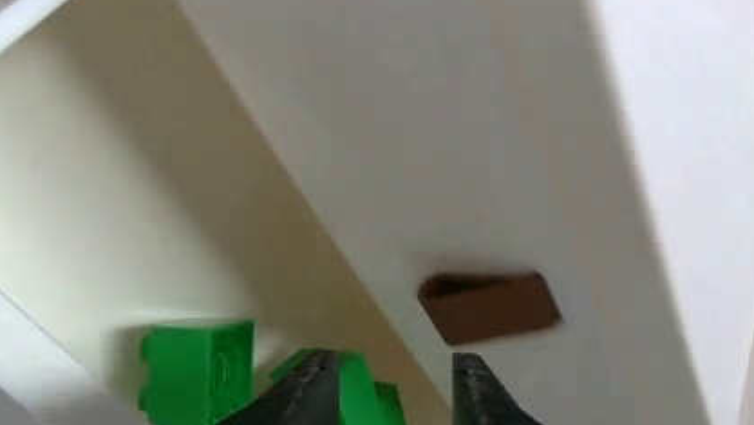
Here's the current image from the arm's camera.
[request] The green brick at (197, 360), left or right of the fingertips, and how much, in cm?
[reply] 6.2 centimeters left
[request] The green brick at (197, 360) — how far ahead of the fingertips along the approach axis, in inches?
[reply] About 1.4 inches
